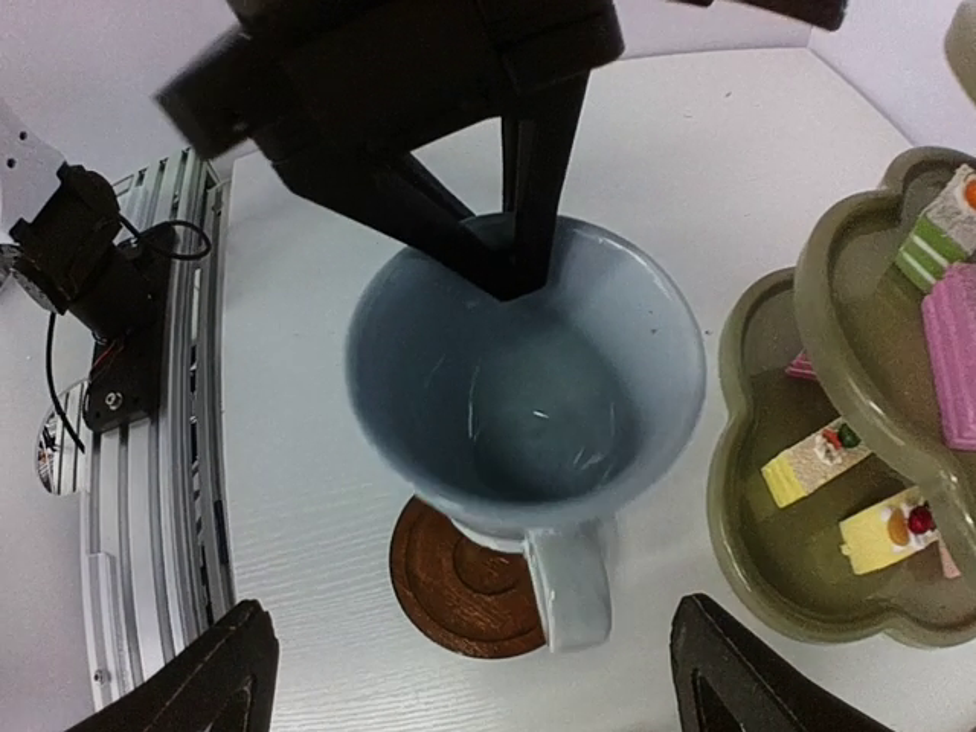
Operator: To look directly at the dark green stand @ (763, 404), should a person sharing the camera's viewpoint turn left or right?
Robot: right
Operator: If you stood in front of the camera, facing it, which way, left or right, would you turn your head to look straight at the dark green stand @ (763, 404)?
Robot: left
